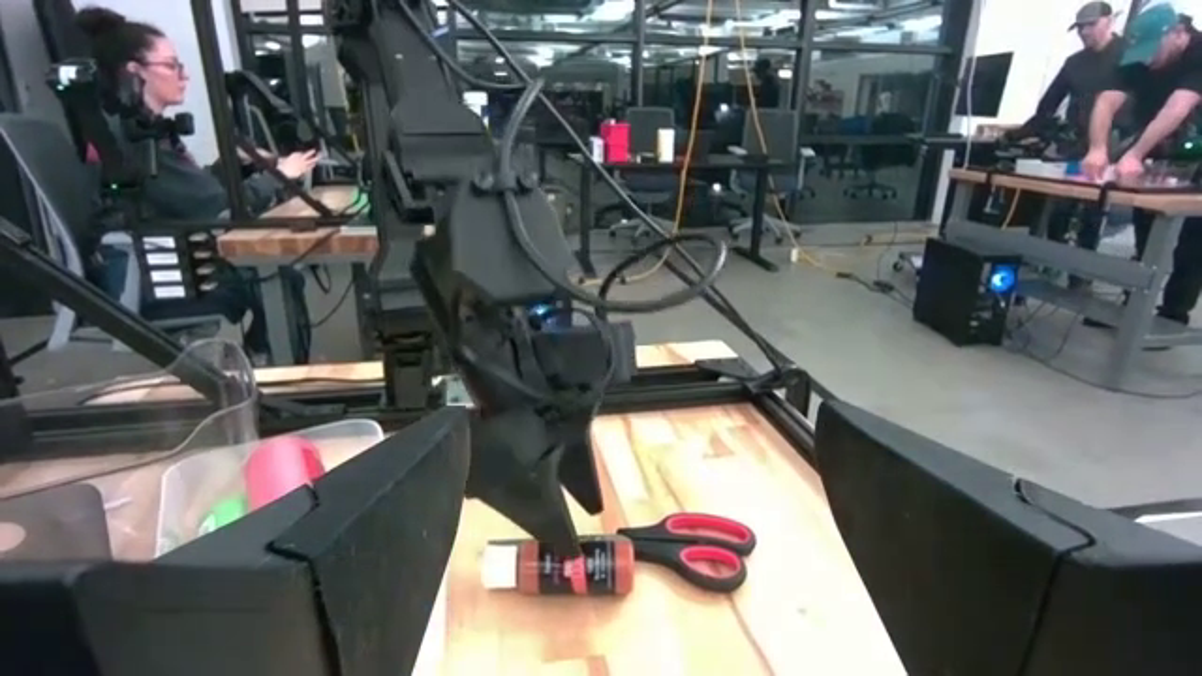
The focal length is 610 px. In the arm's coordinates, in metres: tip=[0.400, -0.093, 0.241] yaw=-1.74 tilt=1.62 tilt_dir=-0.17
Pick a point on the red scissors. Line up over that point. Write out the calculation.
Red scissors: pixel (699, 543)
Going straight down, the gripper lands: below the image
Offset right in the image ~ 0.057 m
Offset up in the image ~ 0.283 m
Image right, in the arm's axes = (cos(yaw), sin(yaw)) = (cos(-1.74), sin(-1.74)) = (-0.168, -0.986)
Image up, in the arm's axes = (-sin(yaw), cos(yaw)) = (0.986, -0.168)
Move = offset right * image right + offset up * image up = 0.057 * (-0.168, -0.986) + 0.283 * (0.986, -0.168) = (0.269, -0.104) m
Target = tip + move = (0.400, -0.093) + (0.269, -0.104) = (0.669, -0.197) m
Distance to move = sqrt(0.269**2 + (-0.104)**2) = 0.288 m
Lined up to begin with (within 0.02 m)? 0.288 >= 0.02, so no
